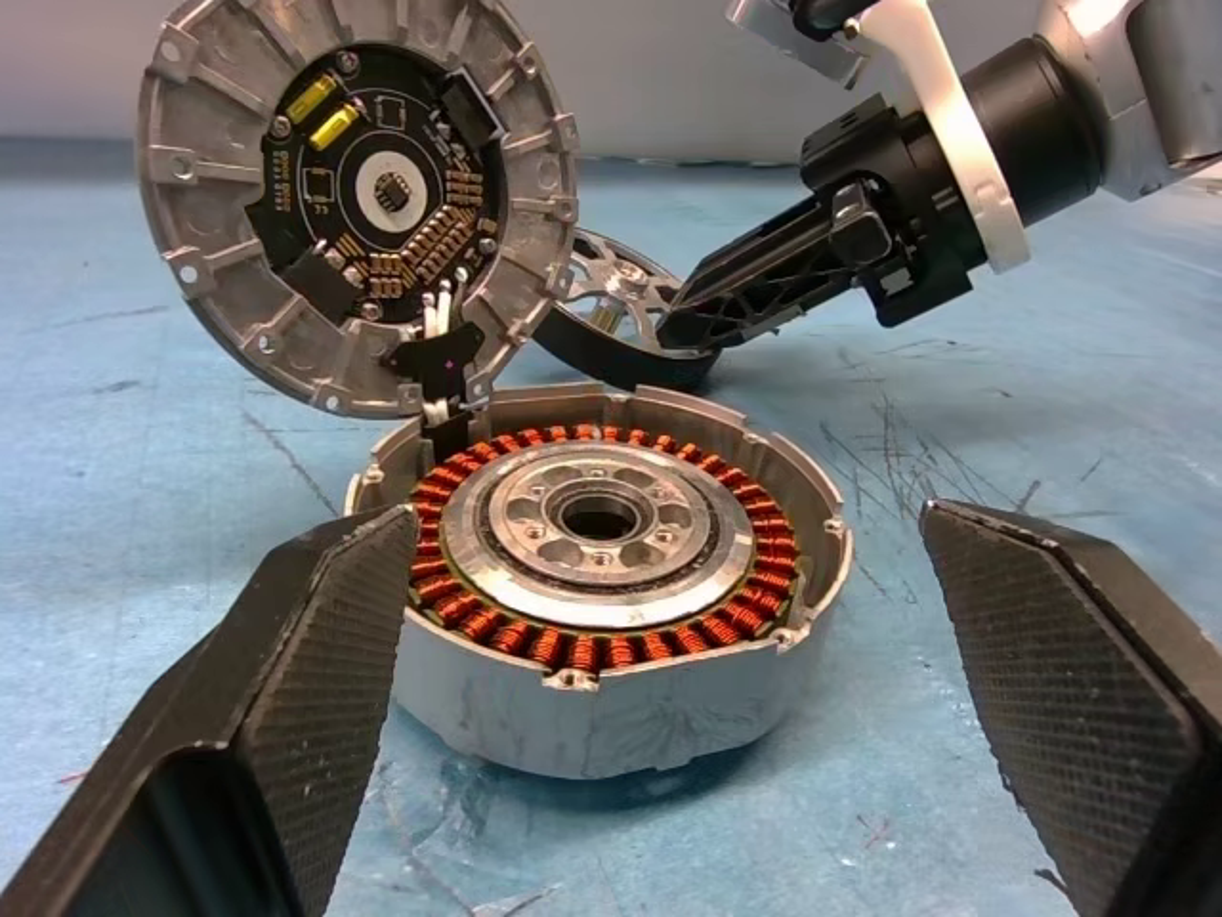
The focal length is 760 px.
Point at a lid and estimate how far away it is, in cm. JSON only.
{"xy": [358, 170], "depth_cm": 14.9}
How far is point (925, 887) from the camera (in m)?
0.121
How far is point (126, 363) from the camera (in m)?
0.242
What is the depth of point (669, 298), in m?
0.263
